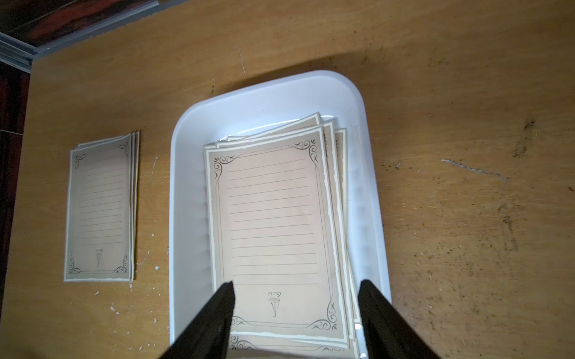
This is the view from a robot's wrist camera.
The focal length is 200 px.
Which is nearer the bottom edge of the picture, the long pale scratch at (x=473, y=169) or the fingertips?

the fingertips

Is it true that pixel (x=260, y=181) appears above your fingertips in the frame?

yes

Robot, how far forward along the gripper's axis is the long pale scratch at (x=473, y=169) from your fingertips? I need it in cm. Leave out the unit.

14.6

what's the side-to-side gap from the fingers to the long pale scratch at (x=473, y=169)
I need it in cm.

right: 20.4

